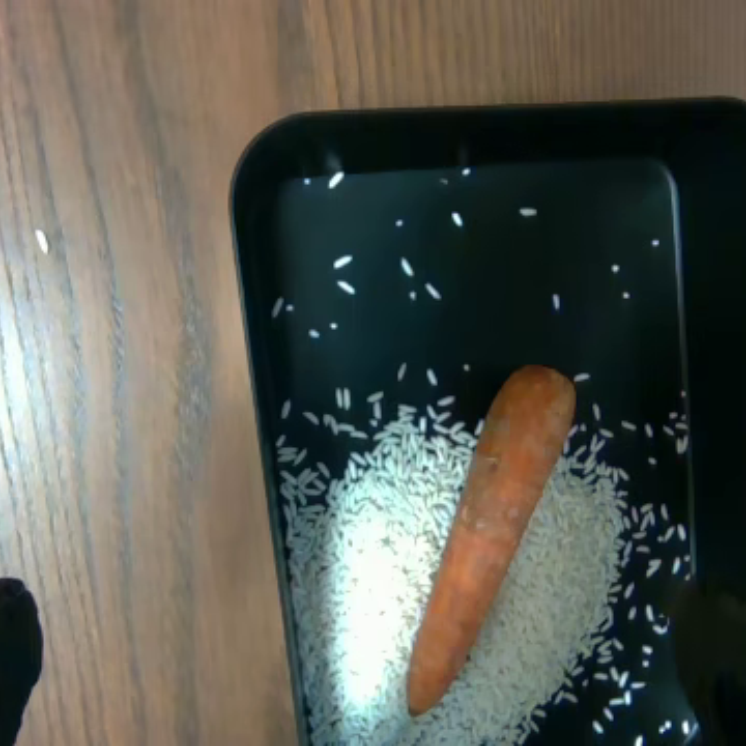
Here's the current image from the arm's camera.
### How far in front of the end effector tip, along its axis, is the carrot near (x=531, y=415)? In m, please. Return JSON.
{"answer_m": 0.123}

### The carrot is on the left or the right of the end effector? Return JSON.
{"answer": "right"}

